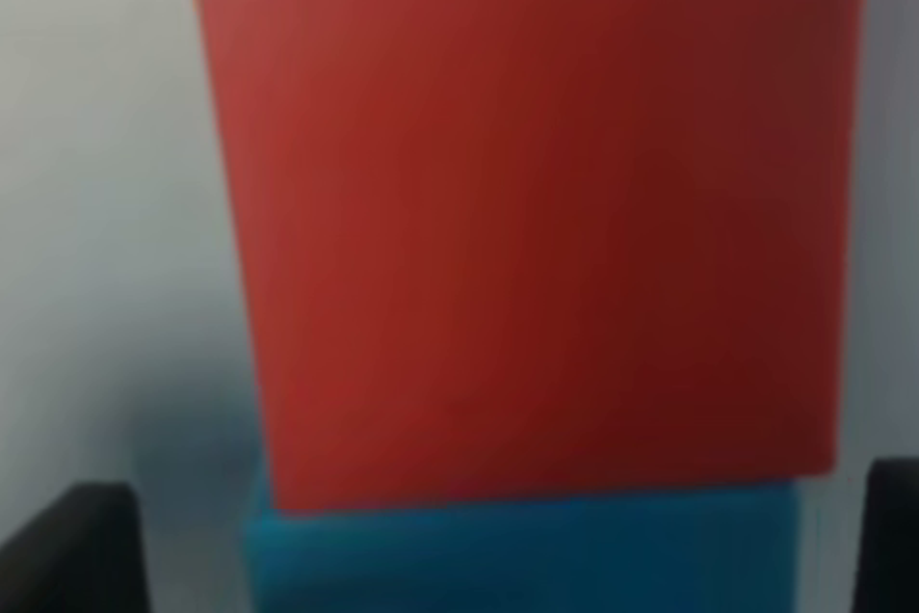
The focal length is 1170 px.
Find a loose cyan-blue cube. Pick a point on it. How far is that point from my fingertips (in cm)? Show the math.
Where the fingertips would meet: at (475, 525), depth: about 12.0 cm
Loose cyan-blue cube: at (515, 586), depth: about 8.7 cm
Forward = object depth - fingertip depth = 8.7 - 12.0 = -3.3 cm
Right of the fingertips: about 0.2 cm
Down from the fingertips: about -0.4 cm
Straight-line distance = sqrt(forward^2 + right^2 + down^2) = sqrt((-3.3)^2 + 0.2^2 + (-0.4)^2) = 3.3 cm
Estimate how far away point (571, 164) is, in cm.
7.5
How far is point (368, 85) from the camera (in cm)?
7.2
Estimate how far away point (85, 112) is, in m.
0.116
